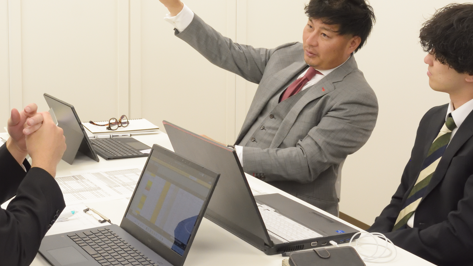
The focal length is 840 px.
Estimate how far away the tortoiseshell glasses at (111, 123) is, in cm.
320.8
